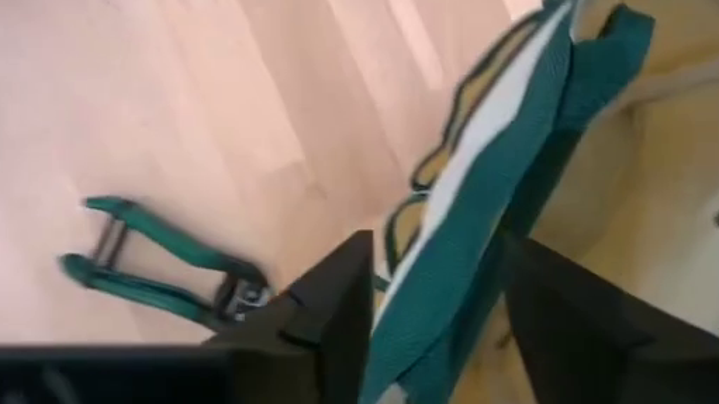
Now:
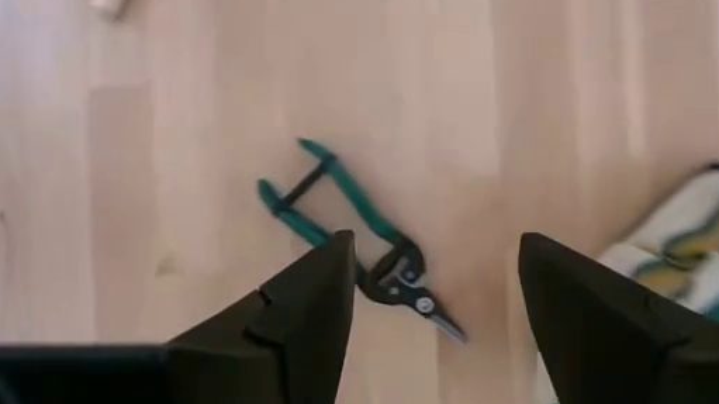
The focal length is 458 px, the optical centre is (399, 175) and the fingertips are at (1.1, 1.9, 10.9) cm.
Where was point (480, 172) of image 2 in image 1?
[283, 162]
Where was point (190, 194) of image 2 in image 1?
[0, 297]
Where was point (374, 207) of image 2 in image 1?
[195, 241]
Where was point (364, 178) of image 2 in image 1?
[171, 215]
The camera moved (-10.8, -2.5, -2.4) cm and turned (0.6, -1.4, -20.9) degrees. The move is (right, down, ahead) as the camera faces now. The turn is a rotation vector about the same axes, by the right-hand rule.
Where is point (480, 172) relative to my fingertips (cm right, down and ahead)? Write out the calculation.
Same point in image 1: (283, 162)
Lens distortion: small
With the camera's turn undone = (283, 162) rotated by (-0.6, 1.4, 20.9) degrees = (306, 128)
Shift in x = 306 - 480 = -174 px
Pixels from centre = 306 - 399 = -93 px
Depth = (focal length * move right - pixels from centre * move ahead) / shift = (458 * (-10.8) - (-93) * (-2.4)) / (-174) = (-4946.4 - 223.2) / (-174) = -5169.6 / (-174) = 29.7 cm
Right of the camera = (x - centre x) * depth / focal length = (480 - 399) * 29.7 / 458 = 5.3 cm
Down from the camera = (y - centre y) * depth / focal length = (172 - 175) * 29.7 / 458 = -0.2 cm
Offset = (right, down, depth) - fingertips = (5.3, -0.2, 29.7) - (1.1, 1.9, 10.9) = (4.2, -2.1, 18.8) cm
Is that point where the fingertips would close? no
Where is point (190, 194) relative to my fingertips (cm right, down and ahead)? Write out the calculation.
Same point in image 1: (0, 297)
Lens distortion: small
With the camera's turn undone = (0, 297) rotated by (-0.6, 1.4, 20.9) degrees = (1, 154)
Shift in x = 1 - 190 = -189 px
Pixels from centre = 1 - 399 = -398 px
Depth = (focal length * move right - pixels from centre * move ahead) / shift = (458 * (-10.8) - (-398) * (-2.4)) / (-189) = (-4946.4 - 955.2) / (-189) = -5901.6 / (-189) = 31.2 cm
Right of the camera = (x - centre x) * depth / focal length = (190 - 399) * 31.2 / 458 = -14.2 cm
Down from the camera = (y - centre y) * depth / focal length = (194 - 175) * 31.2 / 458 = 1.3 cm
Offset = (right, down, depth) - fingertips = (-14.2, 1.3, 31.2) - (1.1, 1.9, 10.9) = (-15.3, -0.6, 20.3) cm
Is that point where the fingertips would close? no
